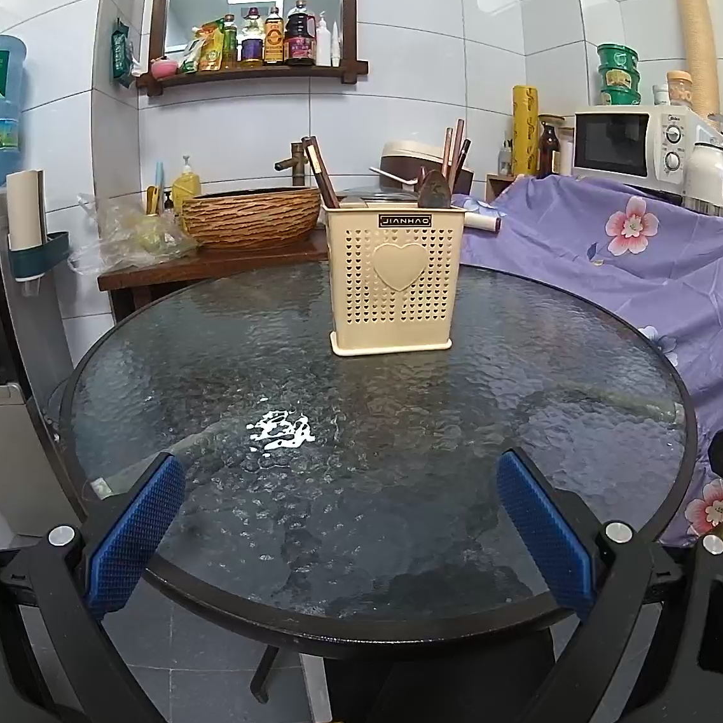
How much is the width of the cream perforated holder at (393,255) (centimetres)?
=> About 13.3 cm across.
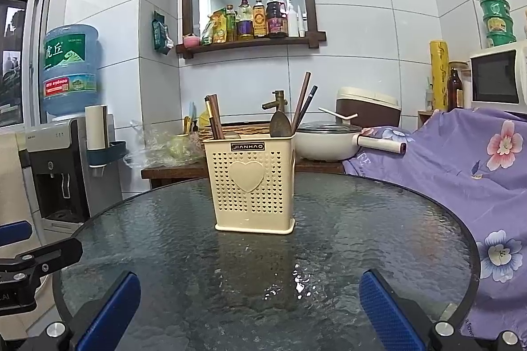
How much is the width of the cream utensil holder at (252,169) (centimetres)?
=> About 13.4 cm across.
